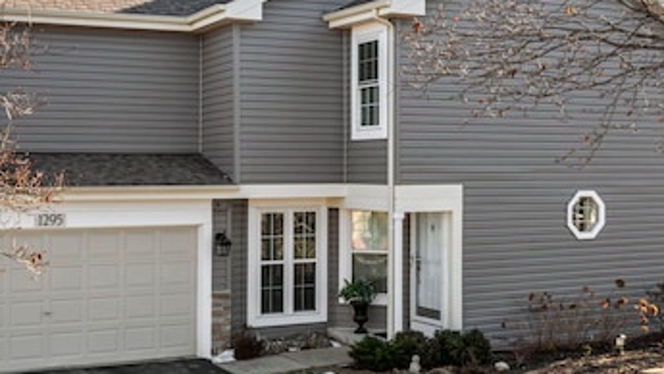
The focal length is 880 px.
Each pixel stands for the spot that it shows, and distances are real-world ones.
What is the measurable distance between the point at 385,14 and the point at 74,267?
609 centimetres

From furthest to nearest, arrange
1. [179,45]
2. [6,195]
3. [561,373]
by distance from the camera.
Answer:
[179,45] → [561,373] → [6,195]

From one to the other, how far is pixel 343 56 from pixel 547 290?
5149 millimetres

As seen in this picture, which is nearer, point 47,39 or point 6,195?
point 6,195

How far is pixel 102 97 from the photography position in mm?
14378

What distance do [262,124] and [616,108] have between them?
6.29m

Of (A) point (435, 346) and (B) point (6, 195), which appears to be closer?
(B) point (6, 195)

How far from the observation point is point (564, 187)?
593 inches

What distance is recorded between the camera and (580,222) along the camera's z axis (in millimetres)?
15325

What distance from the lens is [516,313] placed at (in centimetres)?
1456

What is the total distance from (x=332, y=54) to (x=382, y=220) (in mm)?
2921

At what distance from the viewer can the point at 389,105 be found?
13573 millimetres

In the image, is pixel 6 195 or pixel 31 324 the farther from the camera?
pixel 31 324

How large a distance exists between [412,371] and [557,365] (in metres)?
2.19

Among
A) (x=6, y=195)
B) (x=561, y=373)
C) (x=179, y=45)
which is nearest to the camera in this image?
(x=6, y=195)

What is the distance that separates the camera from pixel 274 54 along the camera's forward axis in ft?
46.5

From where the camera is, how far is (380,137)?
1386 centimetres

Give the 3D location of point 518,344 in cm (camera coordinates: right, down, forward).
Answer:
(292, 245, 1410)

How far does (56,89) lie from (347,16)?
4.86 m

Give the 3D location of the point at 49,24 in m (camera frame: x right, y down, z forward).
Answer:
(-4.54, -2.61, 13.75)

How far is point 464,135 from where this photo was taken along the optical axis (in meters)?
14.1

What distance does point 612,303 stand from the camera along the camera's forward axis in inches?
609

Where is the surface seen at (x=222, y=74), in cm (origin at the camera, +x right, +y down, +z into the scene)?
(-182, -186, 1435)
